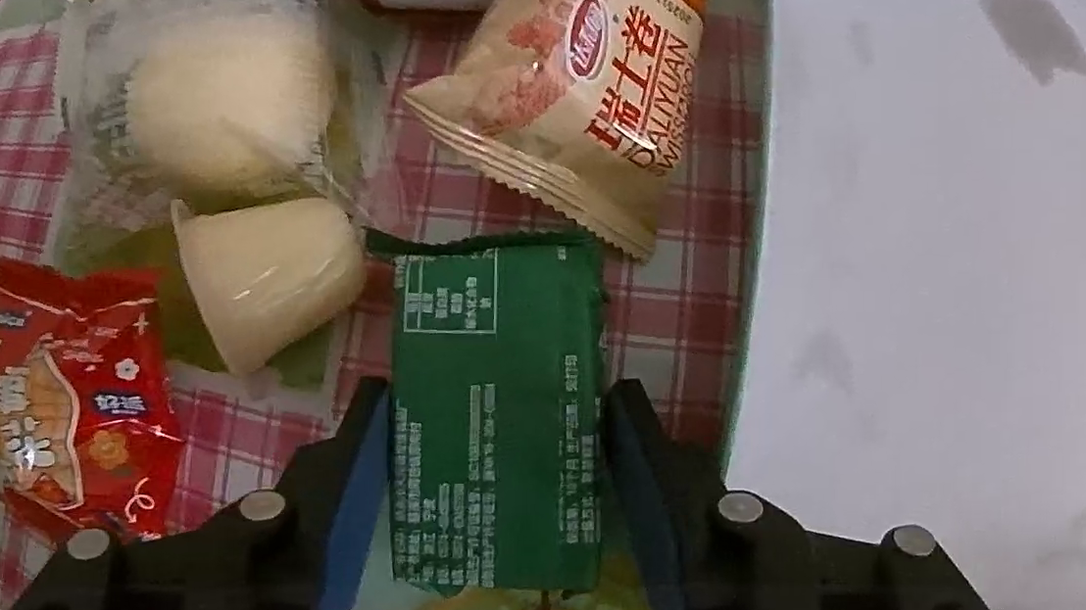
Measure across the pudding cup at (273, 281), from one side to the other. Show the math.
Real span ≈ 3.3 cm
Edge pixels: (264, 205), (282, 351)
Apparent span = √((282 - 264)² + (351 - 205)²) = 147 px
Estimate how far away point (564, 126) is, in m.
0.116
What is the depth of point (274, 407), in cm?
14.3
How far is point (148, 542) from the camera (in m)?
0.068
